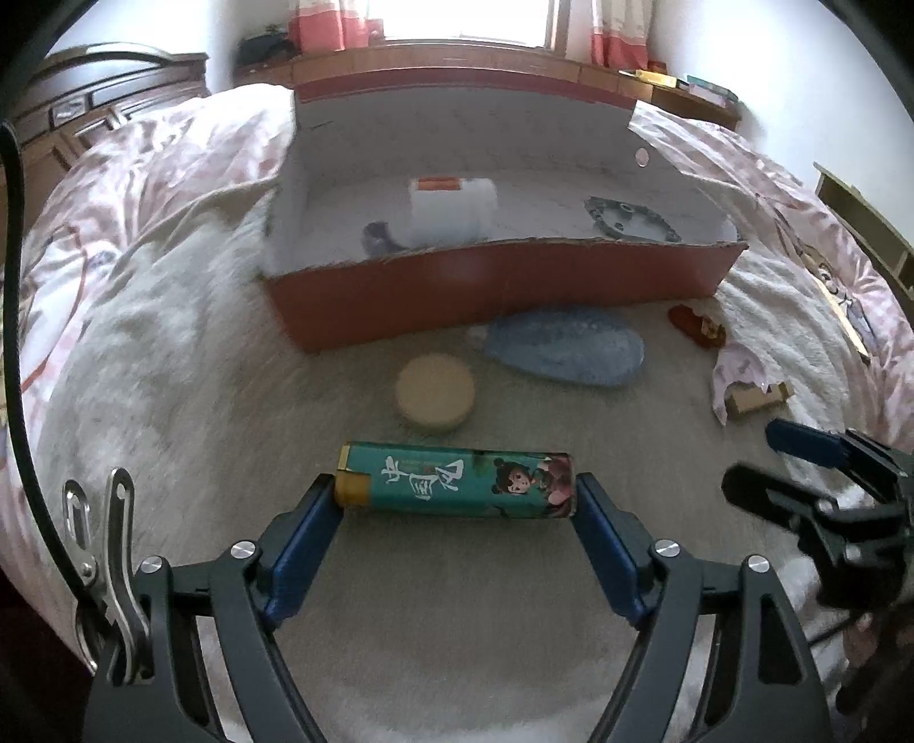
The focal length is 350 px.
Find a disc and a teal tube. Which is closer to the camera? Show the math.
Disc: at (436, 390), depth ≈ 13.5 cm
Teal tube: at (457, 486), depth ≈ 10.7 cm
Depths: 10.7 < 13.5
Closer to the camera: teal tube
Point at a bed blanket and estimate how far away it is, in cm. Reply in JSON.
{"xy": [171, 400], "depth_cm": 13.1}
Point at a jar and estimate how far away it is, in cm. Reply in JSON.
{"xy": [453, 214], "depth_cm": 16.0}
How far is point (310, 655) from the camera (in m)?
0.090
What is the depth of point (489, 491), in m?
0.107
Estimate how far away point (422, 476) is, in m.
0.108
